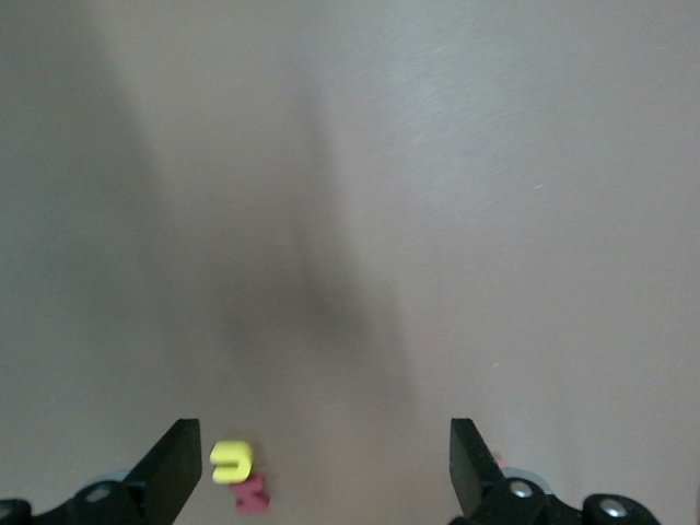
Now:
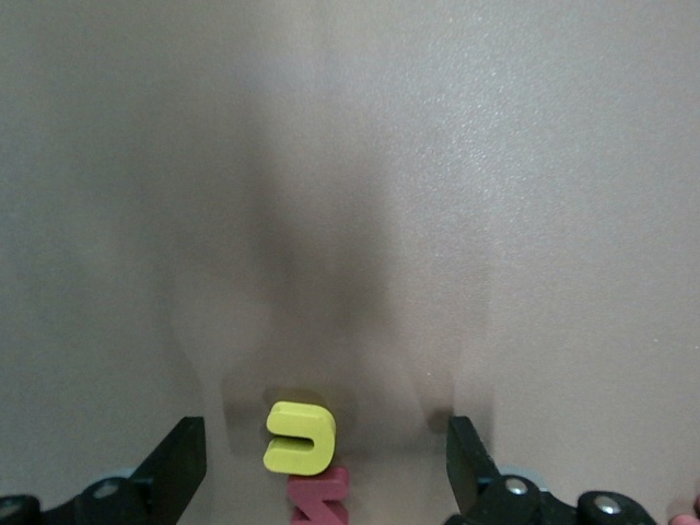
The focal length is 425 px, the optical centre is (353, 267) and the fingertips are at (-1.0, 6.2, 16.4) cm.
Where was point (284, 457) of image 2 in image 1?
[223, 475]
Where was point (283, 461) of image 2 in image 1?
[223, 477]
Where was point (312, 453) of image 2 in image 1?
[238, 471]
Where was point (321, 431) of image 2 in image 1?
[242, 459]
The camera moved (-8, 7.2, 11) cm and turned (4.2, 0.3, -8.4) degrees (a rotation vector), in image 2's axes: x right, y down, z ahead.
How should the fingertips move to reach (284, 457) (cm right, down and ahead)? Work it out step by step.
In image 1: (223, 475)
Lens distortion: small
Corrected for the turn = (223, 475) rotated by (-4.2, -0.3, 8.4) degrees = (183, 493)
Shift in x = 183 − 284 = -101 px
Pixels from centre = 183 − 353 = -170 px
Depth = (focal length × move right − pixels from centre × move ahead) / shift = (425 × (-8) − (-170) × 11) / (-101) = (-3400 − (-1870)) / (-101) = -1530 / (-101) = 15.1 cm
Right of the camera = (x − centre x) × depth / focal length = (284 − 353) × 15.1 / 425 = -2.5 cm
Down from the camera = (y − centre y) × depth / focal length = (457 − 267) × 15.1 / 425 = 6.8 cm
Offset = (right, down, depth) − fingertips = (-2.5, 6.8, 15.1) − (-1.0, 6.2, 16.4) = (-1.5, 0.6, -1.3) cm
Between the fingers? yes
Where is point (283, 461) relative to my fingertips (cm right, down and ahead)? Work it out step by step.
In image 1: (223, 477)
Lens distortion: small
Corrected for the turn = (223, 477) rotated by (-4.2, -0.3, 8.4) degrees = (183, 495)
Shift in x = 183 − 283 = -100 px
Pixels from centre = 183 − 353 = -170 px
Depth = (focal length × move right − pixels from centre × move ahead) / shift = (425 × (-8) − (-170) × 11) / (-100) = (-3400 − (-1870)) / (-100) = -1530 / (-100) = 15.3 cm
Right of the camera = (x − centre x) × depth / focal length = (283 − 353) × 15.3 / 425 = -2.5 cm
Down from the camera = (y − centre y) × depth / focal length = (461 − 267) × 15.3 / 425 = 7.0 cm
Offset = (right, down, depth) − fingertips = (-2.5, 7.0, 15.3) − (-1.0, 6.2, 16.4) = (-1.5, 0.8, -1.1) cm
Between the fingers? yes
